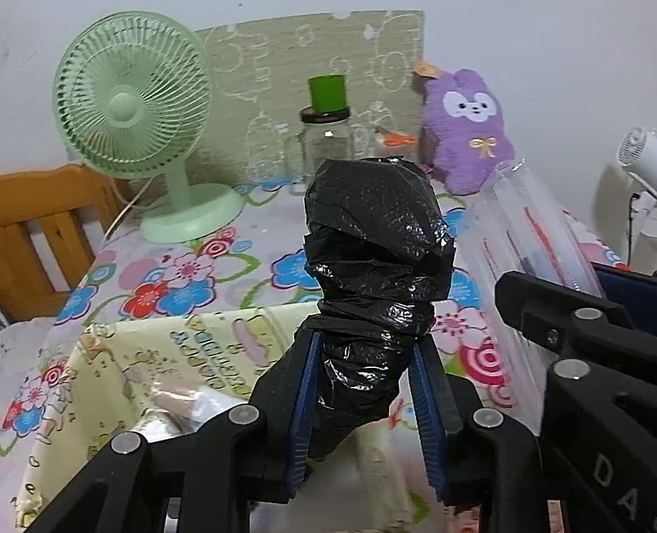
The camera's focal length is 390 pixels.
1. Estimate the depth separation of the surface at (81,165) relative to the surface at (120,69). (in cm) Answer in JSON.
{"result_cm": 24.1}
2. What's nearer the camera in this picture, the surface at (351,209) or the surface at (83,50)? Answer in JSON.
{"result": "surface at (351,209)"}
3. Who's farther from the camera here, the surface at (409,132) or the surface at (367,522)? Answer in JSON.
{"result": "surface at (409,132)"}
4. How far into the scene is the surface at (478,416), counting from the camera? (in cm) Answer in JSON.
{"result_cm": 7.4}
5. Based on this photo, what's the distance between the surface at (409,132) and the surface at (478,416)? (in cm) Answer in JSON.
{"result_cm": 65.7}
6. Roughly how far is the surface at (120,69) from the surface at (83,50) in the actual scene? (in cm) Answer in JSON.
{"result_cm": 6.3}
